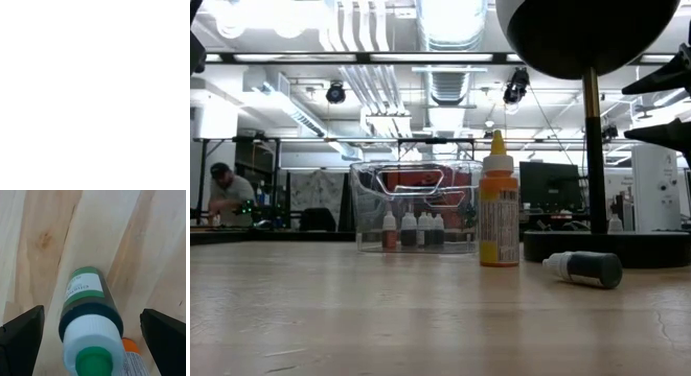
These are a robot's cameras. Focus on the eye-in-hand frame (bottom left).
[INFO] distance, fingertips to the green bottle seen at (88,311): 0.029 m
